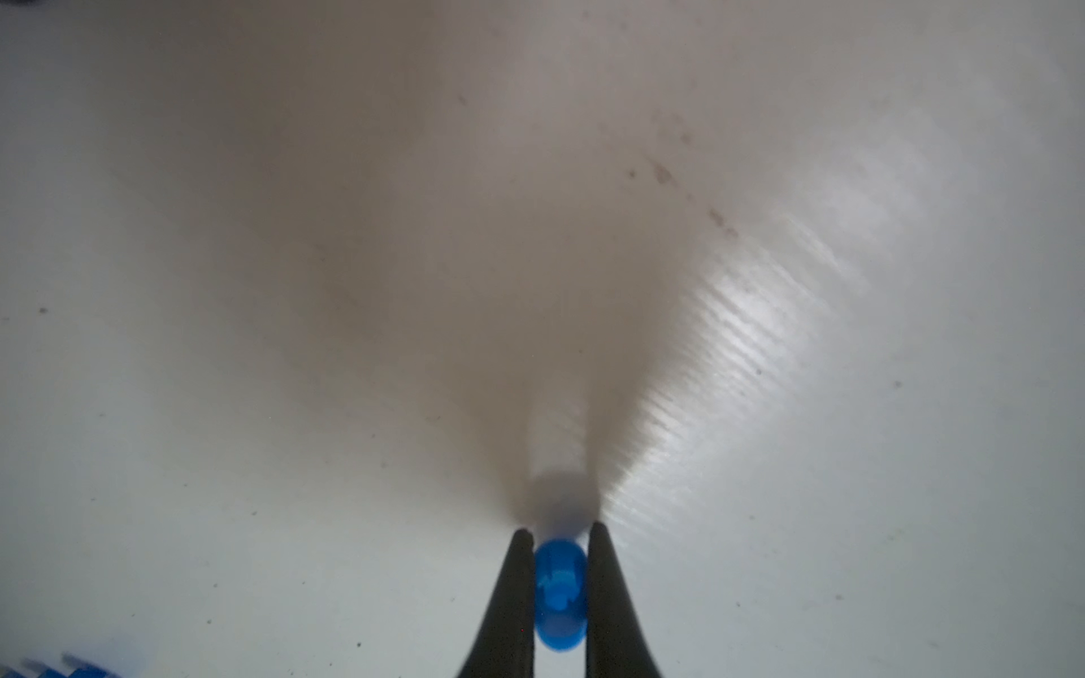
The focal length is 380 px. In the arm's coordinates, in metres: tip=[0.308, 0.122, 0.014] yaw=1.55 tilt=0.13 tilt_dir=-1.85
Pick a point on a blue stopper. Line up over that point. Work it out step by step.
Blue stopper: at (559, 556)
Where the gripper would land: (554, 544)
Error right in the image: about 0.001 m
Error up in the image: about -0.003 m
Image right, in the arm's axes = (cos(yaw), sin(yaw)) = (cos(1.55), sin(1.55)) = (0.021, 1.000)
Image up, in the arm's axes = (-sin(yaw), cos(yaw)) = (-1.000, 0.021)
Move = error right * image right + error up * image up = 0.001 * (0.021, 1.000) + (-0.003) * (-1.000, 0.021) = (0.003, 0.001) m
Goal = tip + move = (0.308, 0.122) + (0.003, 0.001) = (0.311, 0.123) m
Distance to move = sqrt(0.003^2 + 0.001^2) = 0.003 m
Lined up before moving (within 0.02 m)? 0.003 < 0.02, so yes
